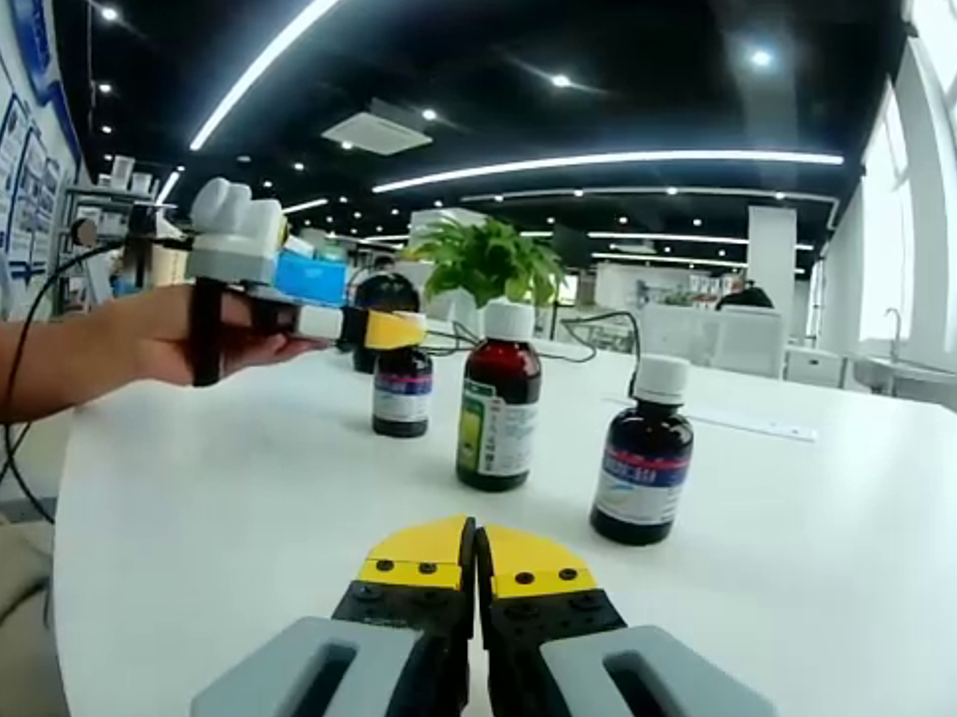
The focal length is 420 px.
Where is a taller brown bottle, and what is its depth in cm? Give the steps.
Location: (498, 401)
Opposite edges: (461, 391), (538, 400)
Apparent size = √((538 − 461)² + (400 − 391)²) = 78 px
Physical size ≈ 4.6 cm
Distance = focal length × physical size ÷ apparent size = 420 × 4.6 ÷ 78 = 24.8 cm
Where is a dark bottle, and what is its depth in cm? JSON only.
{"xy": [646, 460], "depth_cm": 18.7}
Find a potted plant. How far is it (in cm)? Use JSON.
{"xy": [480, 254], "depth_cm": 97.3}
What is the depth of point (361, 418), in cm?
35.3
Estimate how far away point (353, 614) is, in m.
0.06
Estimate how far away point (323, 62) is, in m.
2.92
